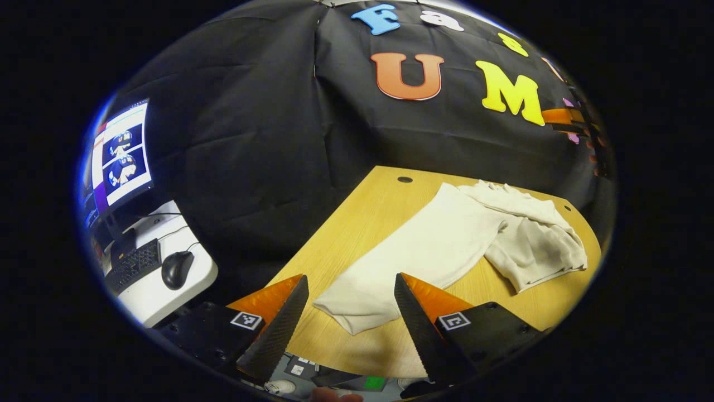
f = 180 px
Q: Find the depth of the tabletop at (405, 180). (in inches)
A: 22.4
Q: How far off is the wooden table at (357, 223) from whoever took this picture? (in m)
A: 0.345
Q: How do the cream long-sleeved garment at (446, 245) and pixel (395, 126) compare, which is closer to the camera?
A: cream long-sleeved garment at (446, 245)
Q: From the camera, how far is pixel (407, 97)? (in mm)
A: 570
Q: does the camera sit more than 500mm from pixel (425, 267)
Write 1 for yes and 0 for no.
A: 0
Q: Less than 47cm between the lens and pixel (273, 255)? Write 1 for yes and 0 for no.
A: 0
